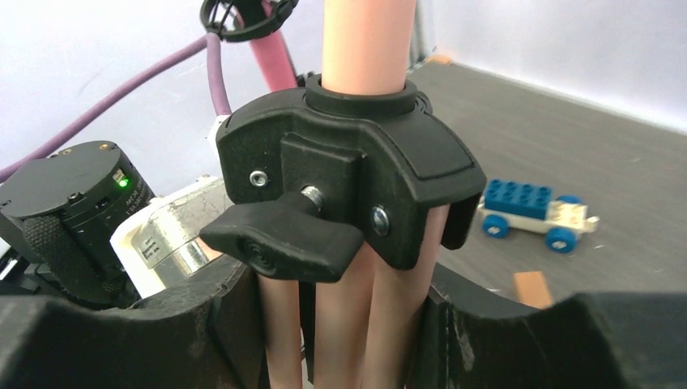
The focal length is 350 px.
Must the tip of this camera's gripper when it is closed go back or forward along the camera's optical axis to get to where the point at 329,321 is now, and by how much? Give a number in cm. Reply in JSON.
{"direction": "back", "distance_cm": 5.7}

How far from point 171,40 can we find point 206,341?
58.9cm

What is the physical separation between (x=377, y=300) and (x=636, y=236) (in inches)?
15.61

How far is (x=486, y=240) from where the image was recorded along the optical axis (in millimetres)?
397

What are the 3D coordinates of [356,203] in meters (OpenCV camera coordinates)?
(0.004, 0.001, 0.075)

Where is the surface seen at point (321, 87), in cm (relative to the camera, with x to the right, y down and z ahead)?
(-0.4, -2.5, 7.8)

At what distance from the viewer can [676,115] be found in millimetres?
439

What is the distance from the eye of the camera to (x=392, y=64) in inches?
2.88

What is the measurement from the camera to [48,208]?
0.150 meters

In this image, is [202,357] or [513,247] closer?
[202,357]

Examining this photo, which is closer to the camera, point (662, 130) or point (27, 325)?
point (27, 325)

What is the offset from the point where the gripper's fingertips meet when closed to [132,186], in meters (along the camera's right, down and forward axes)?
(-0.100, -0.024, 0.024)

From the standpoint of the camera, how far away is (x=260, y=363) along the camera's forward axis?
105 millimetres

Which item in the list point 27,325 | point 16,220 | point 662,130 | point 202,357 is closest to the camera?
point 27,325

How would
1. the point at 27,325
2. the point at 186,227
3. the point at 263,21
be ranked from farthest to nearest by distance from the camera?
the point at 263,21, the point at 186,227, the point at 27,325

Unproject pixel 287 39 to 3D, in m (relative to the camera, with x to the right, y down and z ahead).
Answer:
(-0.094, -0.288, 0.631)

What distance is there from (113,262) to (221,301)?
0.129 m

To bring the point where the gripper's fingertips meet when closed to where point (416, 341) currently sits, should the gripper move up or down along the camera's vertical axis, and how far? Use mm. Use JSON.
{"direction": "down", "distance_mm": 21}

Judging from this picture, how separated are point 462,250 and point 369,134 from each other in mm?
362

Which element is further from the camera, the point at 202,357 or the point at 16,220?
the point at 16,220

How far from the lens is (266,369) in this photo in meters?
0.105

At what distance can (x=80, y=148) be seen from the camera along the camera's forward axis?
0.588 feet

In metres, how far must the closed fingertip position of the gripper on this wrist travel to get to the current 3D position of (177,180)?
0.597

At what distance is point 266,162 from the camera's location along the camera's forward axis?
0.080 meters

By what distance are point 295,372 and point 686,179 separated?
48.6cm

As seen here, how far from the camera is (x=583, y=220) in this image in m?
0.352

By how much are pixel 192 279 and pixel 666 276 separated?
0.410m
